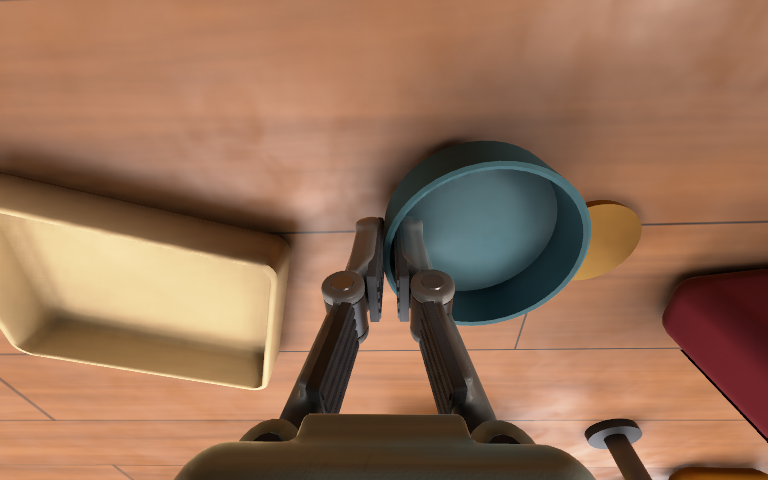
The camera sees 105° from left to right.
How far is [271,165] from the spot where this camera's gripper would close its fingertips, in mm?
76

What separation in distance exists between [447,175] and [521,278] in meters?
0.09

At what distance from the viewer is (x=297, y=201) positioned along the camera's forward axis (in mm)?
161

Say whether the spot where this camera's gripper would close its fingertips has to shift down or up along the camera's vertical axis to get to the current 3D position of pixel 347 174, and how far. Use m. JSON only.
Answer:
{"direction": "up", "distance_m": 0.040}

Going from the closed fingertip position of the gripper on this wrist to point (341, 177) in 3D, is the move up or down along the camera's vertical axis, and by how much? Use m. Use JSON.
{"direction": "up", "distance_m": 0.039}

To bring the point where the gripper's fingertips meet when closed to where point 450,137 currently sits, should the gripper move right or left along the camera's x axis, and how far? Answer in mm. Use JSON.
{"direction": "right", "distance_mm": 29}

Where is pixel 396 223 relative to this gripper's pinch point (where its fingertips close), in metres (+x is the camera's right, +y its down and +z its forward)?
(0.003, -0.013, -0.017)

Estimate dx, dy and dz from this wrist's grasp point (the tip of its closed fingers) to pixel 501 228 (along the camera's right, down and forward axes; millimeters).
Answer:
(56, -13, 12)

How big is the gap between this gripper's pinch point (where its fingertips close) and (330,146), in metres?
0.06

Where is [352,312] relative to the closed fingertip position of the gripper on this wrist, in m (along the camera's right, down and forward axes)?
(-0.013, 0.016, -0.041)

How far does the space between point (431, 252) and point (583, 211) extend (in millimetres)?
69

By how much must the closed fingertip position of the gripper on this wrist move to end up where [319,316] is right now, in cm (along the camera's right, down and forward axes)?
(-4.8, 4.8, 7.5)

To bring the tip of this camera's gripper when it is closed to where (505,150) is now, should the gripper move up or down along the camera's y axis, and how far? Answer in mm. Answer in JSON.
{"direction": "up", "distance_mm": 42}

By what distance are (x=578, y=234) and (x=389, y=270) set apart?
0.270 ft

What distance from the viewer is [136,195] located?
16.1cm

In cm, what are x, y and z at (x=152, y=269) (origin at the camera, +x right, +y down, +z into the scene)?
(-14.4, 1.8, 18.4)

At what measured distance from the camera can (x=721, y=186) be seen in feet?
0.50

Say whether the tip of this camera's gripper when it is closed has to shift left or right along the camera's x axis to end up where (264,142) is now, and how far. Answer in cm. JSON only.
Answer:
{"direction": "left", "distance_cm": 6.0}

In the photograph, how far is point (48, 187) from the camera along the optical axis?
0.15 meters

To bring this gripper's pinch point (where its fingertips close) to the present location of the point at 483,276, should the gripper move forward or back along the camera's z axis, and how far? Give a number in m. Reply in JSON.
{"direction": "forward", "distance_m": 0.029}
